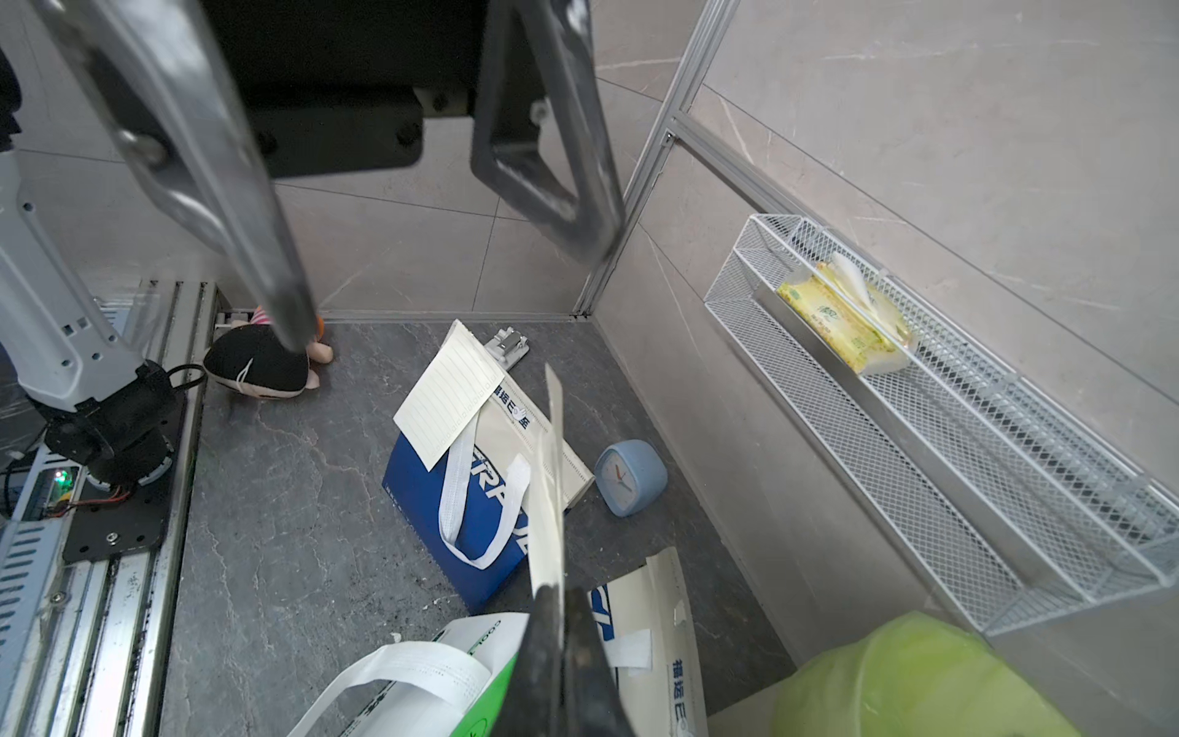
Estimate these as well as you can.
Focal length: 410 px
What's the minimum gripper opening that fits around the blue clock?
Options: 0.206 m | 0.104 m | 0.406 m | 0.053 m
0.104 m
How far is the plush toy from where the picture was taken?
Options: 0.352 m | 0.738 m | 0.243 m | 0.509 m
0.509 m
